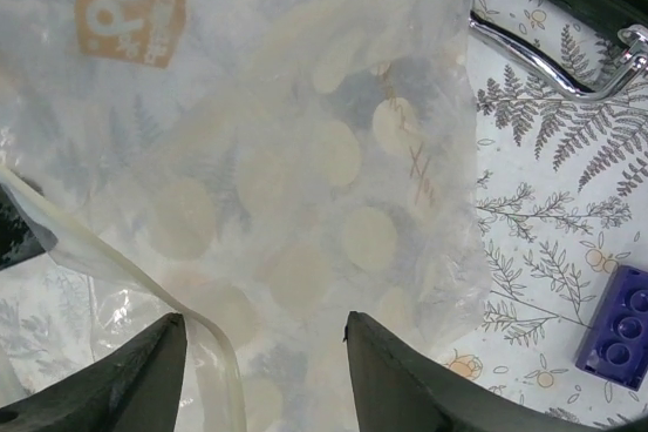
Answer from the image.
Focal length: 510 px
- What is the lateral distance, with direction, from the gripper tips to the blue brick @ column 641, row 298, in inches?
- 8.3 inches to the right
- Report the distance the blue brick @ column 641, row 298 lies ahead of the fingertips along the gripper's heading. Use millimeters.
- 84 millimeters
